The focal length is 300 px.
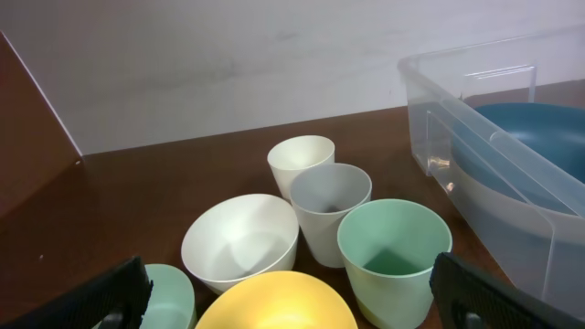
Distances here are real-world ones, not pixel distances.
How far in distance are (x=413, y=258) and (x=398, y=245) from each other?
0.052ft

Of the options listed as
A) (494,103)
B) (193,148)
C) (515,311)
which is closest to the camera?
(515,311)

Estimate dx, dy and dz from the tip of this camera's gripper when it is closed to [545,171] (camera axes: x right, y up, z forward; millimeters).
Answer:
(141, 30, 69)

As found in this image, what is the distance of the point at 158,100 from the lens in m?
0.618

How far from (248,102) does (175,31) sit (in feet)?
0.606

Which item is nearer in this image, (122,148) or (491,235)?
(491,235)

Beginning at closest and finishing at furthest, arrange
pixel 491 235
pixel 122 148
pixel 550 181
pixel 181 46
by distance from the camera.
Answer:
pixel 550 181, pixel 491 235, pixel 181 46, pixel 122 148

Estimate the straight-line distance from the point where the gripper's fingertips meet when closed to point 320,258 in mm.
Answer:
206

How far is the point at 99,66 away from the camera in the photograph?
0.589 metres

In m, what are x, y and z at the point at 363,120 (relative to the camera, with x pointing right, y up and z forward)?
(0.135, 0.087, 0.576)

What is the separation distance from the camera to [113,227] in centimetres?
42.8

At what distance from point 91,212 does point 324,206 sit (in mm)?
388

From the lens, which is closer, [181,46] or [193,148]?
[181,46]

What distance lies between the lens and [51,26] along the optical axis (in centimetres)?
55.7

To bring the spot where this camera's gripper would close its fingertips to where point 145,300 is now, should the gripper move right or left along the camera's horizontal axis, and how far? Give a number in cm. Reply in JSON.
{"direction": "left", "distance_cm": 4.6}

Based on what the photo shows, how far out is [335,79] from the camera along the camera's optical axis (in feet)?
1.896

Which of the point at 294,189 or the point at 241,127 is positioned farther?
the point at 241,127

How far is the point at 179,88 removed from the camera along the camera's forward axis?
60.3cm

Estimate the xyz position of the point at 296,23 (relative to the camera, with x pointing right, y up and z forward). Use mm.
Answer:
(5, 255, 531)

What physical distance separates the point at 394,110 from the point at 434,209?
302mm

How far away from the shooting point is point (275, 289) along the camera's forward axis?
0.242m

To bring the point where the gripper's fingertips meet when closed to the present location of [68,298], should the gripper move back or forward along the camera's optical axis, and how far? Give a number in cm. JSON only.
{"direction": "back", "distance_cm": 2.9}

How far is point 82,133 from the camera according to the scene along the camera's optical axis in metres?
0.669

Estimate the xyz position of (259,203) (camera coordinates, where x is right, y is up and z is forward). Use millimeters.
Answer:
(-42, -46, 360)

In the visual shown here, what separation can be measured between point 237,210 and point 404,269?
198mm

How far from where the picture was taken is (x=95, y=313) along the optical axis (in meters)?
0.070

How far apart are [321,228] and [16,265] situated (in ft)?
1.390
